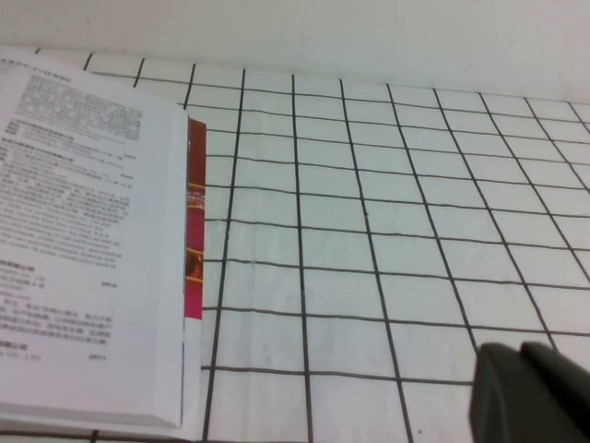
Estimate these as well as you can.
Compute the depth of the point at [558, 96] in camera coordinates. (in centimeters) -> 60.6
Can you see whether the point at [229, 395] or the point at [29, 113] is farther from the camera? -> point at [29, 113]
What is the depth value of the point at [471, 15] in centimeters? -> 54.1
